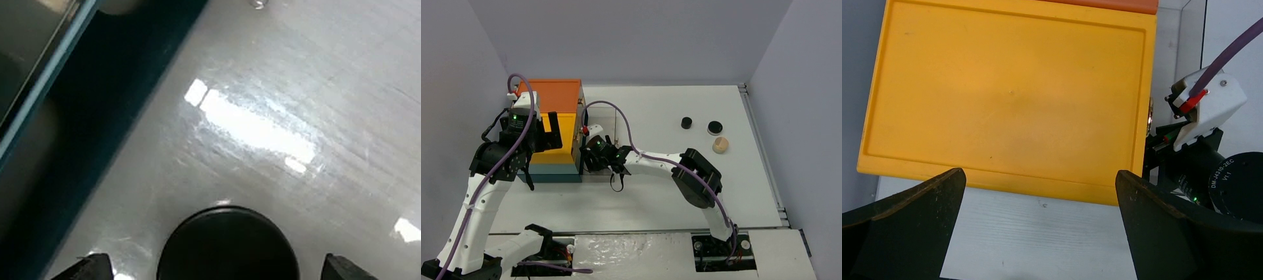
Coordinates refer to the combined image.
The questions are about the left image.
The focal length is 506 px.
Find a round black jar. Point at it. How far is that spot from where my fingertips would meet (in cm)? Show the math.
Where the fingertips would meet: pixel (214, 267), depth: about 14.9 cm
Round black jar: pixel (228, 276), depth: about 18.7 cm
Forward = object depth - fingertip depth = 18.7 - 14.9 = 3.8 cm
Right of the fingertips: about 0.5 cm
Down from the fingertips: about 0.9 cm
Distance = sqrt(forward^2 + right^2 + down^2) = sqrt(3.8^2 + 0.5^2 + 0.9^2) = 3.9 cm
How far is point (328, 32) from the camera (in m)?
0.188
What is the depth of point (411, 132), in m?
0.186
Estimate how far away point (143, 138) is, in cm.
19.5
